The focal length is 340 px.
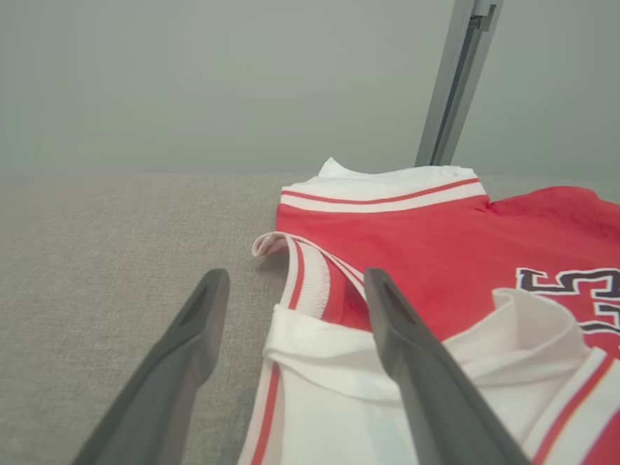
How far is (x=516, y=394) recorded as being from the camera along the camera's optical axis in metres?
0.131

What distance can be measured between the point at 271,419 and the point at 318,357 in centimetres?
2.7

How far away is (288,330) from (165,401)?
0.264 ft

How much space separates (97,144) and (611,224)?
26.91 inches

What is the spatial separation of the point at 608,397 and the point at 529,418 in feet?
0.123

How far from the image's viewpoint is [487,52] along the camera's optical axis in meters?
0.520

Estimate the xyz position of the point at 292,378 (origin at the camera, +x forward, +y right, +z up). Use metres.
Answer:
(0.133, -0.007, -0.056)

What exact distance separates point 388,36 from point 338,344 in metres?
0.501

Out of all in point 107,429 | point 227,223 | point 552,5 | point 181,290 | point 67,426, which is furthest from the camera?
point 552,5

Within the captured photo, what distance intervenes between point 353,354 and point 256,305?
6.7 cm

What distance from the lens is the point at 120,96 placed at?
52.9 cm

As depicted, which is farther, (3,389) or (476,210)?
(476,210)

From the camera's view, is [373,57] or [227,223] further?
[373,57]

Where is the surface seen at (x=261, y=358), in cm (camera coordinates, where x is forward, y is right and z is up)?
(15.6, -2.2, -5.8)

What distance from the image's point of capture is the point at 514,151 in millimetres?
619

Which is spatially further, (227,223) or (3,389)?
(227,223)

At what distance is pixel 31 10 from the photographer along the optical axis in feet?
1.467

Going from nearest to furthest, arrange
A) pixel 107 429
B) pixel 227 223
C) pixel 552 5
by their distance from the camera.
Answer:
pixel 107 429, pixel 227 223, pixel 552 5

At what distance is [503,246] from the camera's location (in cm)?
23.0

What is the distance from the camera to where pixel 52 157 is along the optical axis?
1.914 ft

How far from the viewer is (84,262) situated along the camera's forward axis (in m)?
0.211

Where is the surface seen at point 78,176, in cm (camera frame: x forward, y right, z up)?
(32.1, -22.3, 5.3)

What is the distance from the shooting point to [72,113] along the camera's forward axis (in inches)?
21.25
